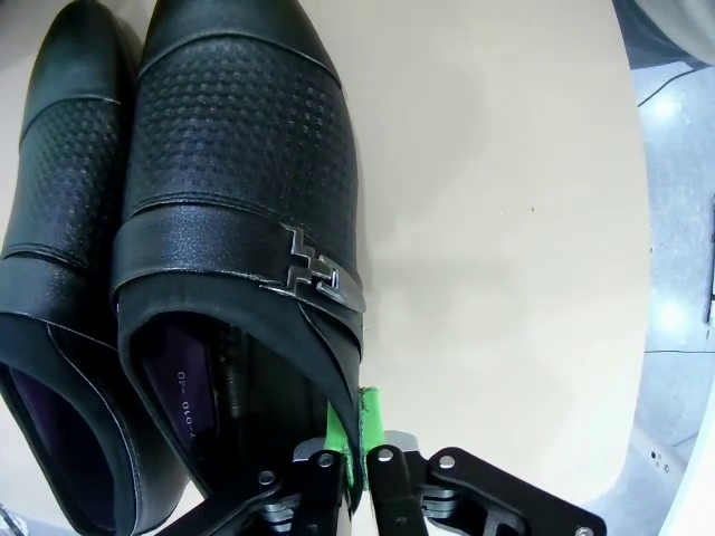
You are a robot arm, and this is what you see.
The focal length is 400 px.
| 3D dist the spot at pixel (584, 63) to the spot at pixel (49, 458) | 333 millimetres. |
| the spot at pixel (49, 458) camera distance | 137 millimetres. |
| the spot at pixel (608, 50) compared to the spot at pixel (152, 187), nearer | The spot at pixel (152, 187). |
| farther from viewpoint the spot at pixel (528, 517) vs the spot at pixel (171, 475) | The spot at pixel (171, 475). |
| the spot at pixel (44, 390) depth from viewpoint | 140 millimetres. |
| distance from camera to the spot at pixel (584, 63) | 174 millimetres. |
